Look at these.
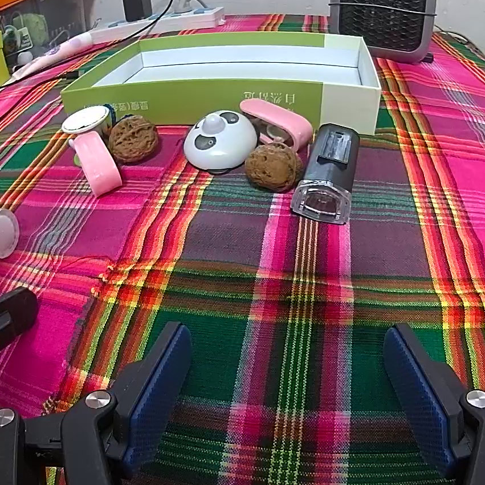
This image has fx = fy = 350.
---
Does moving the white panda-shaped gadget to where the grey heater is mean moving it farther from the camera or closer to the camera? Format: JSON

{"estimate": "farther"}

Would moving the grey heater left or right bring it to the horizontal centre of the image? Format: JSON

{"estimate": "left"}

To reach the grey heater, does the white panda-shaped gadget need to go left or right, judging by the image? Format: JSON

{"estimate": "right"}

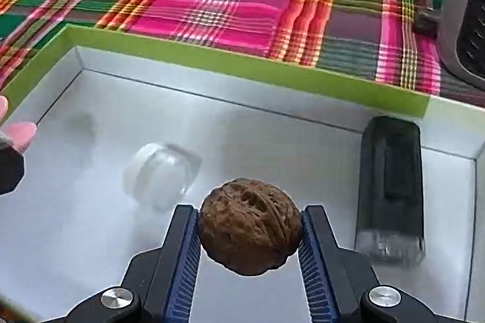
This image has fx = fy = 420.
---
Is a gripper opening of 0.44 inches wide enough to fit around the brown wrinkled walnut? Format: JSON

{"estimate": false}

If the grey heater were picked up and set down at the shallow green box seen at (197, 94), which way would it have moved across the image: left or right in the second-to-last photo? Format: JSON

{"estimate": "left"}

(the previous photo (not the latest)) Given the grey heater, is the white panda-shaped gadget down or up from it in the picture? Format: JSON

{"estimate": "down"}

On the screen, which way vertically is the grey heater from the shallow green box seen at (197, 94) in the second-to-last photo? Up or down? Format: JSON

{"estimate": "up"}

